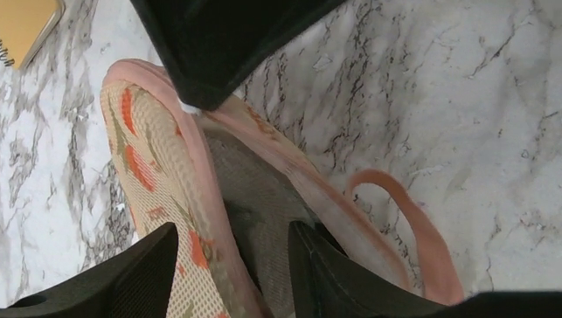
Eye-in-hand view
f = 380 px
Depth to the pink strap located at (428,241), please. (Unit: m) 0.210 metres.
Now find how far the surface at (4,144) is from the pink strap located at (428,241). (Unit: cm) 38.8 centimetres.
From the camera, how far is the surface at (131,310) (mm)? 84 millimetres.
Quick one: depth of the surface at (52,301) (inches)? 2.6 inches.
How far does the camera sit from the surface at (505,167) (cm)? 19.6 centimetres.
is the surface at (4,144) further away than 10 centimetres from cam Yes.
